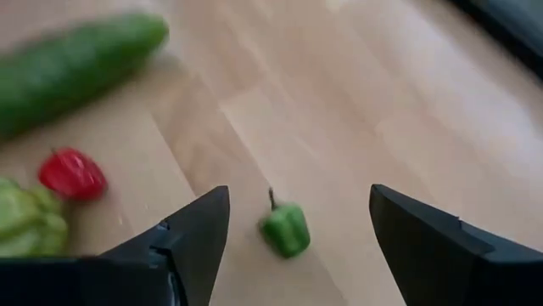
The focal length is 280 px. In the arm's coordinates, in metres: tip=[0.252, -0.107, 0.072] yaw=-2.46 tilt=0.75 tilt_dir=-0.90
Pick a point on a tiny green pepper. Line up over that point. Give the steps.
Tiny green pepper: at (285, 229)
Going straight down, the gripper lands at: (286, 225)
Error right in the picture ≈ -0.001 m
Error up in the picture ≈ -0.003 m
Picture right, in the arm's axes = (cos(yaw), sin(yaw)) = (cos(-2.46), sin(-2.46)) = (-0.777, -0.630)
Picture up, in the arm's axes = (-sin(yaw), cos(yaw)) = (0.630, -0.777)
Move = error right × picture right + error up × picture up = -0.001 × (-0.777, -0.630) + (-0.003) × (0.630, -0.777) = (-0.001, 0.003) m
Target = tip + move = (0.252, -0.107) + (-0.001, 0.003) = (0.251, -0.104) m
Length of the move = √((-0.001)² + 0.003²) = 0.003 m
Lined up to begin with (within 0.02 m)? 0.003 < 0.02, so yes
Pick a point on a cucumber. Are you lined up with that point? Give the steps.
Cucumber: at (76, 63)
Going straight down, the gripper lands at: (286, 225)
Error right in the picture ≈ -0.146 m
Error up in the picture ≈ 0.104 m
Picture right, in the arm's axes = (cos(yaw), sin(yaw)) = (cos(-2.46), sin(-2.46)) = (-0.777, -0.630)
Picture up, in the arm's axes = (-sin(yaw), cos(yaw)) = (0.630, -0.777)
Move = error right × picture right + error up × picture up = -0.146 × (-0.777, -0.630) + 0.104 × (0.630, -0.777) = (0.179, 0.011) m
Target = tip + move = (0.252, -0.107) + (0.179, 0.011) = (0.431, -0.096) m
Length of the move = √(0.179² + 0.011²) = 0.179 m
Lined up (within 0.02 m)? 0.179 ≥ 0.02, so no
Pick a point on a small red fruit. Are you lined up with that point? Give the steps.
Small red fruit: at (73, 173)
Going straight down, the gripper lands at: (286, 225)
Error right in the picture ≈ -0.137 m
Error up in the picture ≈ 0.029 m
Picture right, in the arm's axes = (cos(yaw), sin(yaw)) = (cos(-2.46), sin(-2.46)) = (-0.777, -0.630)
Picture up, in the arm's axes = (-sin(yaw), cos(yaw)) = (0.630, -0.777)
Move = error right × picture right + error up × picture up = -0.137 × (-0.777, -0.630) + 0.029 × (0.630, -0.777) = (0.125, 0.064) m
Target = tip + move = (0.252, -0.107) + (0.125, 0.064) = (0.377, -0.043) m
Length of the move = √(0.125² + 0.064²) = 0.140 m
Lined up (within 0.02 m)? 0.140 ≥ 0.02, so no
